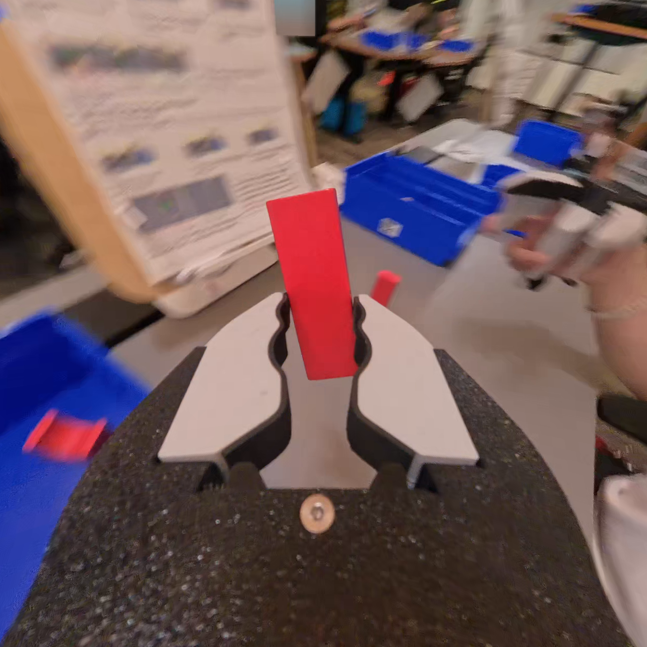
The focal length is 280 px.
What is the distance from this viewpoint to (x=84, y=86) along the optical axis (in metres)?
0.24

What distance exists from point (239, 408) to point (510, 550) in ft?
0.20

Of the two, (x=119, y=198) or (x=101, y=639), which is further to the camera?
(x=119, y=198)

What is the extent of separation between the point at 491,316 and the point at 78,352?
622 mm

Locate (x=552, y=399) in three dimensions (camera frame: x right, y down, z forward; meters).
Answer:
(0.338, 0.112, 0.421)

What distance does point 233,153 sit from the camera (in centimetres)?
35.3

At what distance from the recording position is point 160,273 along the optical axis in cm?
31.5

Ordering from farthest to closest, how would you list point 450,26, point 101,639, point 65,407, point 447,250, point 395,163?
point 450,26, point 395,163, point 447,250, point 65,407, point 101,639

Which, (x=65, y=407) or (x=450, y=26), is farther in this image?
(x=450, y=26)

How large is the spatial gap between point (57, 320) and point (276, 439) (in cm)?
33.4

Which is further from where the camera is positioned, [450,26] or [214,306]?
[450,26]

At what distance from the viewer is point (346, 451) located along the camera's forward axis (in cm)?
33.3

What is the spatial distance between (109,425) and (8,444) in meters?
0.09

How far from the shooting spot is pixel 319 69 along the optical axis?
2816 mm

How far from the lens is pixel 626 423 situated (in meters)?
0.46

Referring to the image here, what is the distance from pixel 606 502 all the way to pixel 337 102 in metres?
3.81

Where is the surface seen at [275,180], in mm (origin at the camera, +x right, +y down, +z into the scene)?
(-70, -208, 405)

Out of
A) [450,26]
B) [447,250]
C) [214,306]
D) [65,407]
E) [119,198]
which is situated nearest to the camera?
[119,198]

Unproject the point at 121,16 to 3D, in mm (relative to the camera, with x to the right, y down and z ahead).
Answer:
(-184, -279, 250)

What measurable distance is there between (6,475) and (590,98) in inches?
149.01

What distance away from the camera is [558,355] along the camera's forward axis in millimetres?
481

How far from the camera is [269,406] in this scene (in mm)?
73

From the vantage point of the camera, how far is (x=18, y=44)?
0.21 m
